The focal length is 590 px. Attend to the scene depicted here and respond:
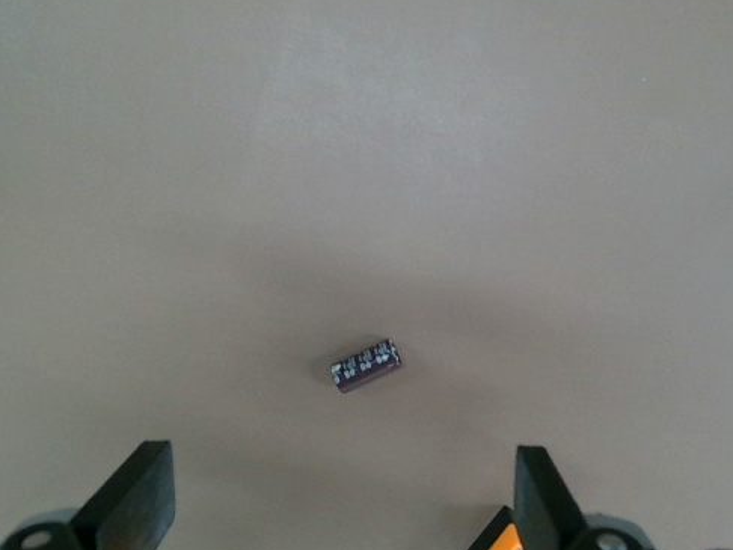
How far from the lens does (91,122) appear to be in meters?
0.55

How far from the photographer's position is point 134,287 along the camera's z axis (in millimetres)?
570

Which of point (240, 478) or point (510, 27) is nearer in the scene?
point (510, 27)

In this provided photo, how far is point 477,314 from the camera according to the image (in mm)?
557

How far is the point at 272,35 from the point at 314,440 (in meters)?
0.39

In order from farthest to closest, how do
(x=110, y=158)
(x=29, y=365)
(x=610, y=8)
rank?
(x=29, y=365) → (x=110, y=158) → (x=610, y=8)

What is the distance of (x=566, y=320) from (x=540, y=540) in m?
0.46

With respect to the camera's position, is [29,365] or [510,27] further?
[29,365]

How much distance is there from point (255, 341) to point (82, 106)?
10.75 inches

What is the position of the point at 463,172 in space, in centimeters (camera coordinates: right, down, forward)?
(9.0, -9.5, 53.5)

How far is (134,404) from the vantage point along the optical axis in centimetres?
59.1

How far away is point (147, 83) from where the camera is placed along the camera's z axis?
53.6 centimetres

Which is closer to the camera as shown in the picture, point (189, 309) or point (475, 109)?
point (475, 109)

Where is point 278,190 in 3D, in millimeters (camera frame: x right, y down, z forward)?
(-82, -79, 547)

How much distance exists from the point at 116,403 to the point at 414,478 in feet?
1.00

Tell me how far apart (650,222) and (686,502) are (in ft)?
0.94

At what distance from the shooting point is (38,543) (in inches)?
4.30

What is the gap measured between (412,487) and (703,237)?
372mm

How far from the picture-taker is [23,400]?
596 millimetres

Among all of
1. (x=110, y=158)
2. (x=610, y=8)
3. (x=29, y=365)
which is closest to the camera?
(x=610, y=8)

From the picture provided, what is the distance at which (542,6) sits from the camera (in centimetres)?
50.6

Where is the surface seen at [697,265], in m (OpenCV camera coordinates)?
(0.314, -0.009, 0.538)

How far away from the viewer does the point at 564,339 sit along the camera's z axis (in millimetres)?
557
